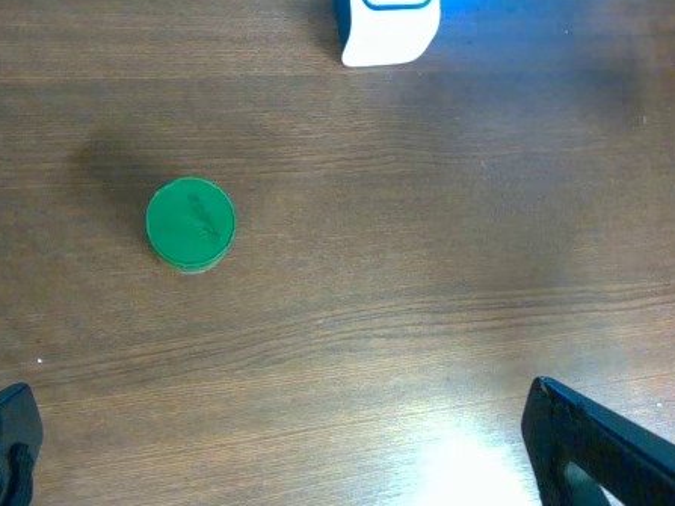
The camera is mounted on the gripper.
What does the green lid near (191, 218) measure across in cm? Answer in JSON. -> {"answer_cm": 6.4}
